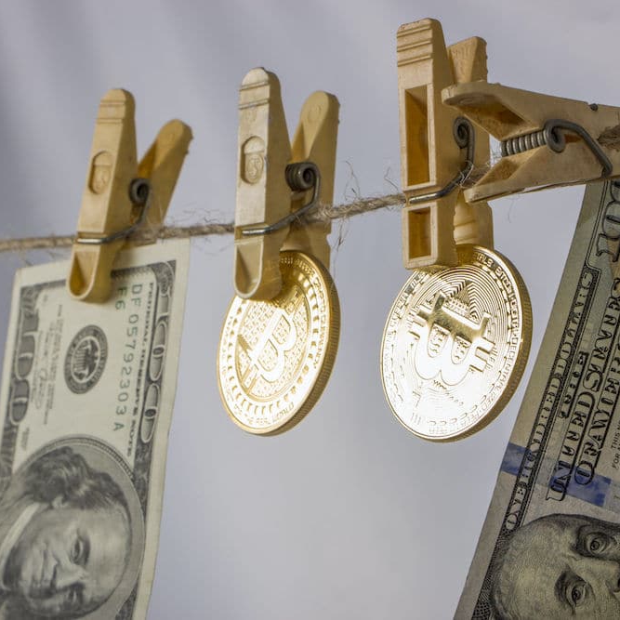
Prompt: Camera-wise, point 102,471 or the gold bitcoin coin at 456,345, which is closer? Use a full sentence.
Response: Weighing point 102,471 against the gold bitcoin coin at 456,345 for camera distance, the nearer is the gold bitcoin coin at 456,345.

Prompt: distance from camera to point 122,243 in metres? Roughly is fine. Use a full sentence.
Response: Point 122,243 lies at roughly 0.38 meters from the camera.

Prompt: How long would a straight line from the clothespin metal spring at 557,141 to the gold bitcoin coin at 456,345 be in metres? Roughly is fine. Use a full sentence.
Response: The estimated distance from the gold bitcoin coin at 456,345 to the clothespin metal spring at 557,141 is 0.05 meters.

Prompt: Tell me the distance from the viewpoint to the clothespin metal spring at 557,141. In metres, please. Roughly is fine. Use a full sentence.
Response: The clothespin metal spring at 557,141 is at a depth of 0.29 meters.

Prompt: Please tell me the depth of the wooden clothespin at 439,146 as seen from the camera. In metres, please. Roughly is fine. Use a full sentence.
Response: In camera coordinates, the wooden clothespin at 439,146 has a depth of 0.31 meters.

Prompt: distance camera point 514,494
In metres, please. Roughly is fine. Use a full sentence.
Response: Point 514,494 is at a depth of 0.32 meters.

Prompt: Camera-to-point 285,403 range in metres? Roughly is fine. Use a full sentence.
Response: The picture puts point 285,403 at a depth of 0.33 meters.

